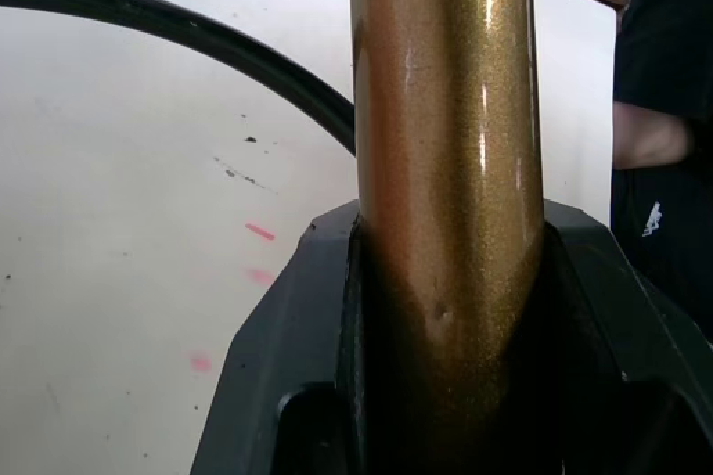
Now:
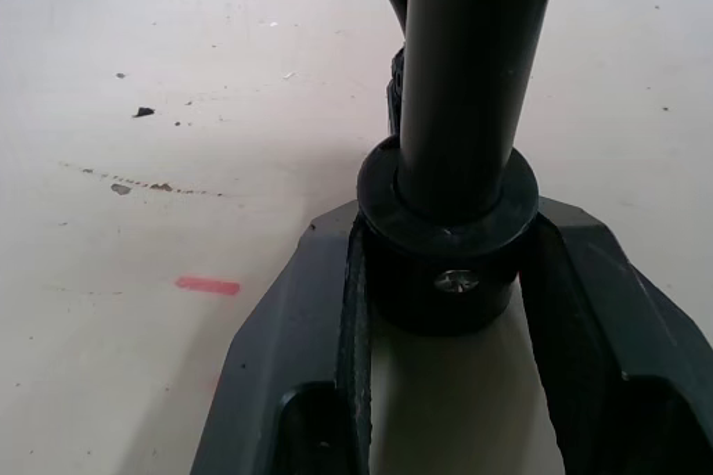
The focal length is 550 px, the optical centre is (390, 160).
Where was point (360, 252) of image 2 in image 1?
on the gripper
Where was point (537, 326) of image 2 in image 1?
on the gripper
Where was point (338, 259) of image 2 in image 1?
on the gripper
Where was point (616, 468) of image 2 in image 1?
on the gripper
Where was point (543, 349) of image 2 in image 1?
on the gripper
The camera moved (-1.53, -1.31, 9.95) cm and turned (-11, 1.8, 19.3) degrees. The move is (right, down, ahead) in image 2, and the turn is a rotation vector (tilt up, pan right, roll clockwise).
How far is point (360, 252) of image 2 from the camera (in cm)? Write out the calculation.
Same point in image 1: it moves with the camera, so can't triangulate
Depth by eye ≈ 7.8 cm
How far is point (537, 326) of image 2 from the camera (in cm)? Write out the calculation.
Same point in image 1: it moves with the camera, so can't triangulate
Depth by eye ≈ 8.1 cm
